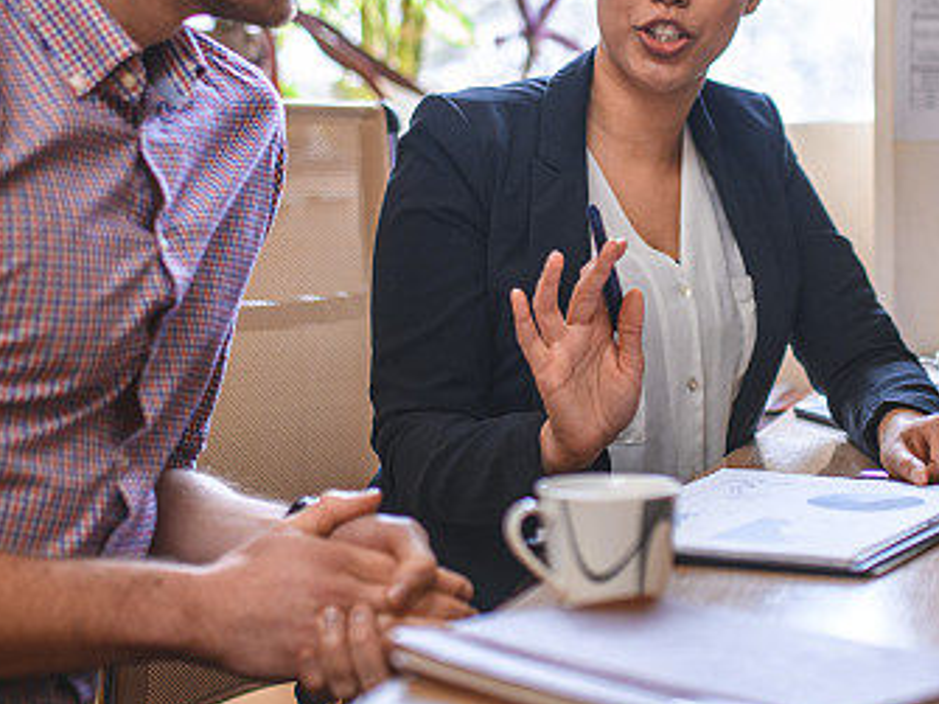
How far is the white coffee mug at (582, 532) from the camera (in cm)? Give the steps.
Edges: (504, 540), (673, 540)
True size ≈ 8.7 cm
Apparent size = 673 - 504 = 169 px
Focal length ≈ 1730 px
Depth = focal length * true size / apparent size = 1730 * 8.7 / 169 = 89.1 cm
